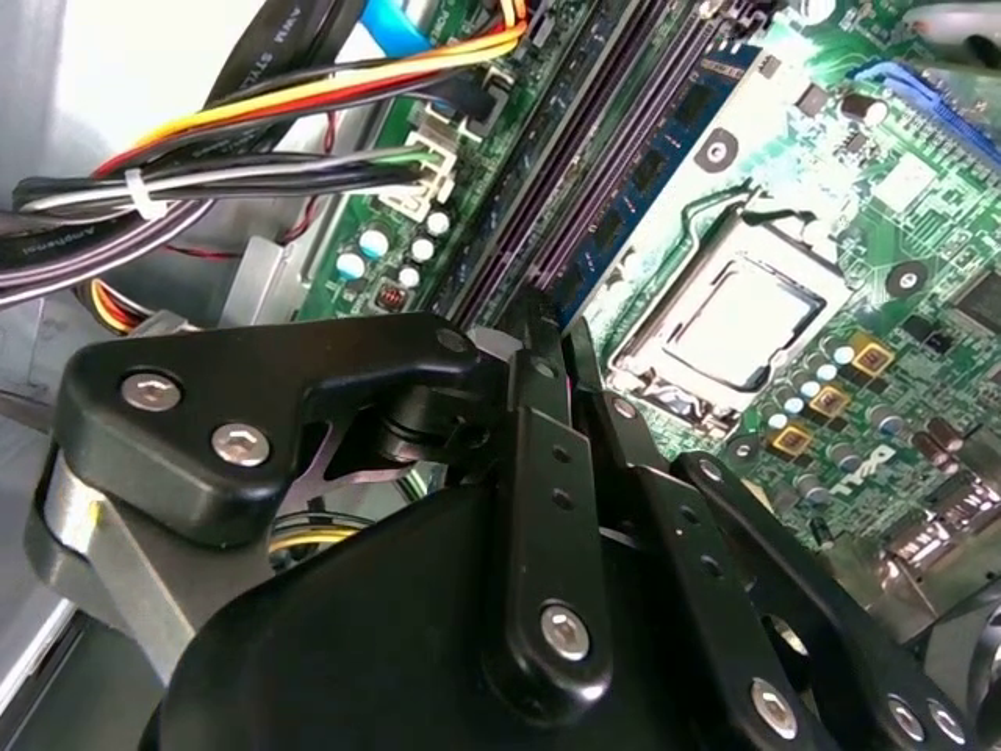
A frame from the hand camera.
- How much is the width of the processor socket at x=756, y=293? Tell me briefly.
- 6.5 centimeters or so.
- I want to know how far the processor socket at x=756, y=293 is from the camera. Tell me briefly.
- 18.1 centimeters from the camera.
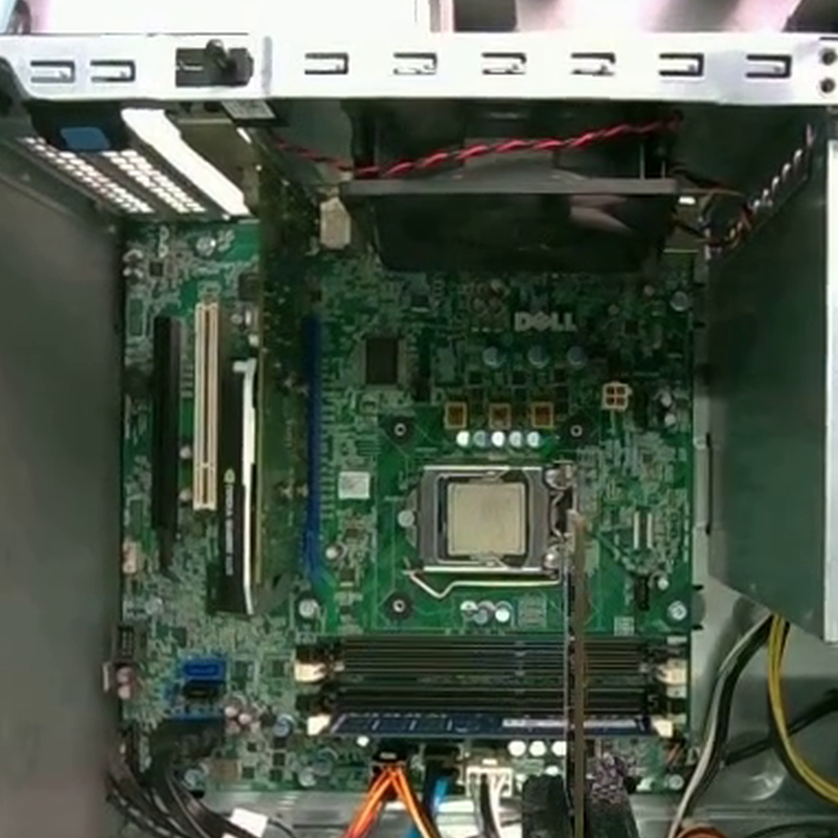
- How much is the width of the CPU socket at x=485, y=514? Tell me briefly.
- 5.6 centimeters or so.
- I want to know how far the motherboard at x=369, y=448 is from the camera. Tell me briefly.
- 37.0 centimeters from the camera.
